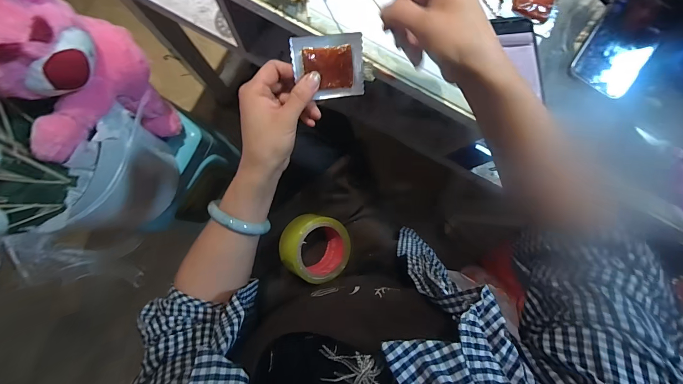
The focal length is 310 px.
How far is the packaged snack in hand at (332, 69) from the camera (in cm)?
31.2
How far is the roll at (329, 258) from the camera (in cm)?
49.2
